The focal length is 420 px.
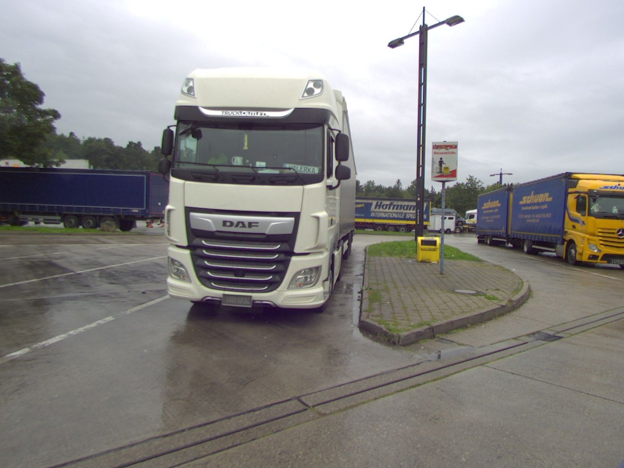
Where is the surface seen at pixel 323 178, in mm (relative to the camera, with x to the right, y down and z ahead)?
(161, -768, 6089)

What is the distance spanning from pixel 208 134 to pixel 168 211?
182 centimetres

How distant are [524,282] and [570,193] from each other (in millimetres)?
11393

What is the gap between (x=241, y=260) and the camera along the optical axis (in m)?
6.26

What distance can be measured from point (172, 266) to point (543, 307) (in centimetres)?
692

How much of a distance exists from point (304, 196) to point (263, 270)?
46.8 inches

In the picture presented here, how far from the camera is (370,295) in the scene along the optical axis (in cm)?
784

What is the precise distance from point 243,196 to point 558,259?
18.6 meters

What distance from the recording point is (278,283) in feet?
20.1

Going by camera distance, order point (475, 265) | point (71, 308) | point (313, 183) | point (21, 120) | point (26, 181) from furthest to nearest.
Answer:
point (26, 181), point (21, 120), point (475, 265), point (71, 308), point (313, 183)

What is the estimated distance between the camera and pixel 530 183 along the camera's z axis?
24271mm

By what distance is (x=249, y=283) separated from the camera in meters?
6.31

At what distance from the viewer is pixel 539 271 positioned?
48.0 feet

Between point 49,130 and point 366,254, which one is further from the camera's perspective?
point 49,130

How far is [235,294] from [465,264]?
933 centimetres

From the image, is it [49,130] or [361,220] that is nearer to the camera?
[49,130]

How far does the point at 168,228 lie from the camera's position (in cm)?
618

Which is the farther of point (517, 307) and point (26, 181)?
point (26, 181)

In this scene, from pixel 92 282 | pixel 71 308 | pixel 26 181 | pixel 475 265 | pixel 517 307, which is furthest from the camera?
pixel 26 181

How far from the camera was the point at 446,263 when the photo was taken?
1337 cm

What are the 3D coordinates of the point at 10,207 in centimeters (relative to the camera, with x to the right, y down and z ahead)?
(-2031, -174, 2853)

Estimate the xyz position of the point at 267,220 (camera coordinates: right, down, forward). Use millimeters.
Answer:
(-648, -191, 6105)

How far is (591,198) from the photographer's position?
57.3ft
